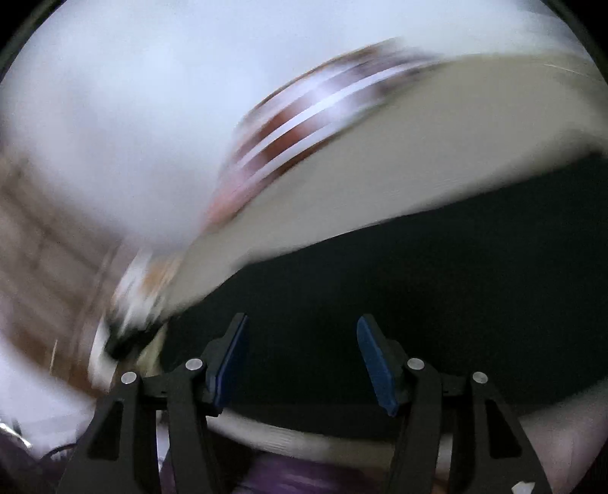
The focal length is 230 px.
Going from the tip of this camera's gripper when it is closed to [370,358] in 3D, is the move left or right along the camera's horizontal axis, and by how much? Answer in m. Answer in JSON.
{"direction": "right", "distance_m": 0.029}

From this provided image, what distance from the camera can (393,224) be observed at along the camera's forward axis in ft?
0.706

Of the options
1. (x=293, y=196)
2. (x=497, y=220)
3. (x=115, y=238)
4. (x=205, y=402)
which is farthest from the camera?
(x=115, y=238)

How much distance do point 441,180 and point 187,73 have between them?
665 millimetres

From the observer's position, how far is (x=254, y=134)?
1.520 ft

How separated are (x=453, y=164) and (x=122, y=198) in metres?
1.132

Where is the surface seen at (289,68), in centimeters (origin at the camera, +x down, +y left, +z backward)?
(-46.7, 3.4, -44.0)

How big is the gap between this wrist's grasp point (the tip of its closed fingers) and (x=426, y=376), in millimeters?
76

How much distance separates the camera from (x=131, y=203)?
80.8 cm

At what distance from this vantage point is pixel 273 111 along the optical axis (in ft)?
1.454

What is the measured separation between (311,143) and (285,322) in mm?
339

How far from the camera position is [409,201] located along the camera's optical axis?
0.216m

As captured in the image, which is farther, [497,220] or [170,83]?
[170,83]

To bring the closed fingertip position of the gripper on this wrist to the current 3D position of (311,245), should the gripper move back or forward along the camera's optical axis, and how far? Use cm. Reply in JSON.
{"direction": "forward", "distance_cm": 16.5}

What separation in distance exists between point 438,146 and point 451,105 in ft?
0.316

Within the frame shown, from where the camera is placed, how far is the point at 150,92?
45.6cm

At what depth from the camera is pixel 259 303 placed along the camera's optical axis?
11.79 inches

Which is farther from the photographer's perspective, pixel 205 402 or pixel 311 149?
pixel 311 149

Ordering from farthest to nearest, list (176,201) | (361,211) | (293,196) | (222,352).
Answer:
(176,201), (293,196), (361,211), (222,352)

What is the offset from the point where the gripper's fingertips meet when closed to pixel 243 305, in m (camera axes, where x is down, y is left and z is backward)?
(0.034, 0.088, -0.199)

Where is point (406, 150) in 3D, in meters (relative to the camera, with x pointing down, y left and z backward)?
(-0.134, -0.131, -0.253)

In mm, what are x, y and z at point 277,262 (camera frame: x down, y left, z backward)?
(8, 35, -330)

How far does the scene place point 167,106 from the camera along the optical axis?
50.6 centimetres

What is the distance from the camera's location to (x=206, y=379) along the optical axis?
0.070 metres

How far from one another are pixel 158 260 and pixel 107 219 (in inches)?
15.24

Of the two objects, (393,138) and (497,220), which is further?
(393,138)

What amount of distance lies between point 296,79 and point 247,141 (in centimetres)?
20.1
